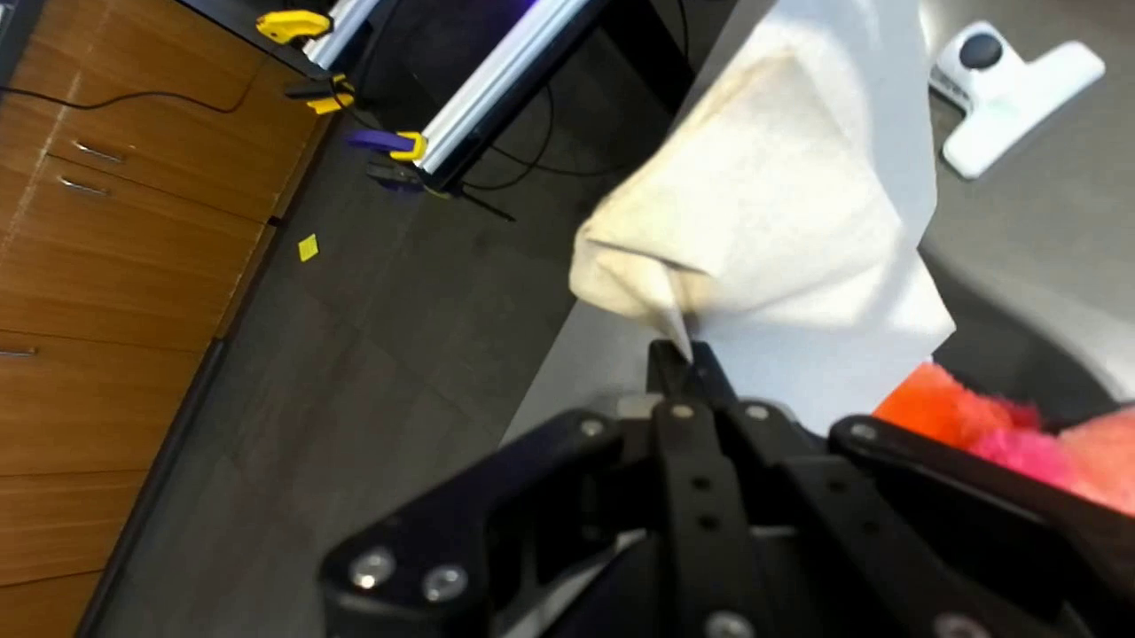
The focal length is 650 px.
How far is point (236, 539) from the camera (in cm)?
209.3
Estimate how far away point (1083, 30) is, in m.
0.380
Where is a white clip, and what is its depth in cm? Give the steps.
Pixel: (1011, 103)
Endpoints: (958, 32), (1036, 125)
Span in the image = sqrt((1036 - 958)^2 + (125 - 32)^2) = 121 px
Actual span: about 7.0 cm
Depth = focal length * actual span / span in the image = 650 * 7.0 / 121 = 37.6 cm
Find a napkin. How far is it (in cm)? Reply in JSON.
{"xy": [755, 187], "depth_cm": 14.5}
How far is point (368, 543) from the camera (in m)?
0.090
